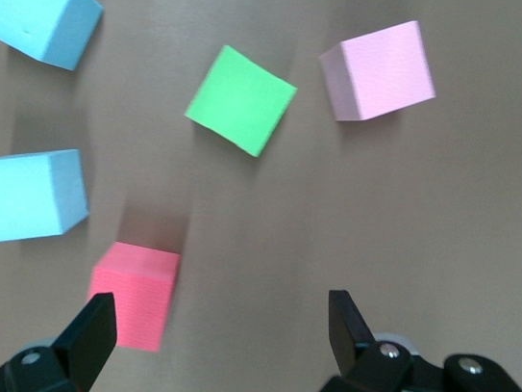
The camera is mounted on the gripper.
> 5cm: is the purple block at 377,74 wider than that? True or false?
True.
